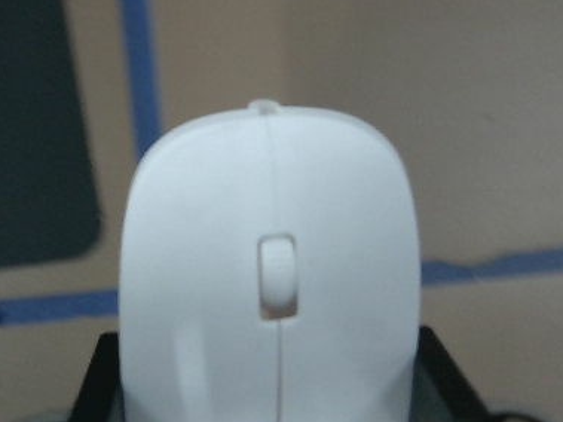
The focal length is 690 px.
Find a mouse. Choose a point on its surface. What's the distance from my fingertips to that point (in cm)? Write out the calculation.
Where the fingertips would meet: at (263, 363), depth ≈ 16.0 cm
Mouse: at (271, 293), depth ≈ 12.9 cm
Ahead = object depth − fingertip depth = 12.9 − 16.0 = -3.1 cm
Right of the fingertips ≈ -0.1 cm
Down from the fingertips ≈ -2.4 cm
Distance = √(ahead² + right² + down²) = √((-3.1)² + (-0.1)² + (-2.4)²) = 3.9 cm
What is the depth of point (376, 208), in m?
0.129
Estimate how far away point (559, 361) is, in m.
0.255
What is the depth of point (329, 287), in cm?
13.0
